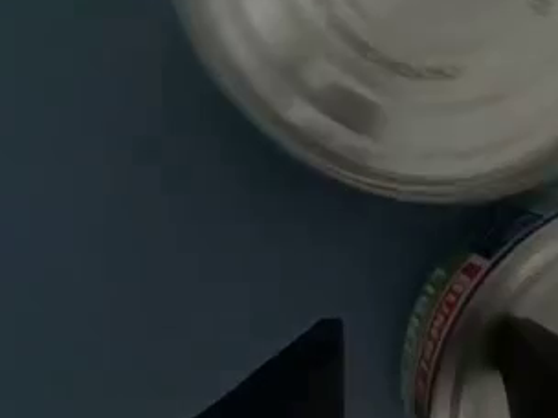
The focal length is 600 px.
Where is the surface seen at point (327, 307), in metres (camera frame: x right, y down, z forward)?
(0.011, 0.022, 0.133)

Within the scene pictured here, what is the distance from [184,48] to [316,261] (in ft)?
0.171

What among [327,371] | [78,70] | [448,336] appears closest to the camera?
[327,371]

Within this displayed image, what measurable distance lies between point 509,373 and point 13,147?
105 mm

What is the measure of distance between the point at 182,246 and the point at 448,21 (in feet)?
0.233

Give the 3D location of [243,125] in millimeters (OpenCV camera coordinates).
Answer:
(-7, -17, 129)

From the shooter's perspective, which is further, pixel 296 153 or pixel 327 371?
pixel 296 153

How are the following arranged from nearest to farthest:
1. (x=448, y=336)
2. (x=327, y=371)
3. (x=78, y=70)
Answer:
(x=327, y=371) → (x=448, y=336) → (x=78, y=70)

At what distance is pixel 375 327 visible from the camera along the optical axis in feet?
0.436

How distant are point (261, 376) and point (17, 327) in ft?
0.248

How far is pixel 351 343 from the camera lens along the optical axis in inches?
5.25

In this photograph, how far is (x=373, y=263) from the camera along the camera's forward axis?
0.132 meters

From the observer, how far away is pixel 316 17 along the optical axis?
0.313ft

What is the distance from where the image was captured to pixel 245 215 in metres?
0.131

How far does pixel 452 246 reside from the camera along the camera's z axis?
5.07 inches

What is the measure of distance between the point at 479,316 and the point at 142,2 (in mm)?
90

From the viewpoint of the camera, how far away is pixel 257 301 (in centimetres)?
13.2

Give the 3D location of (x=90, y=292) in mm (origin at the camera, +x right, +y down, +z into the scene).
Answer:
(-39, 18, 132)

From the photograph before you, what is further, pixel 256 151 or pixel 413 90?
pixel 256 151

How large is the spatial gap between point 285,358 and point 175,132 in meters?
0.063

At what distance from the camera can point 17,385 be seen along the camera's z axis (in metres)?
0.134

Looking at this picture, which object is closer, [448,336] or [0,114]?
[448,336]

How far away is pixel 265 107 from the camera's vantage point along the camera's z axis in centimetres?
9.9
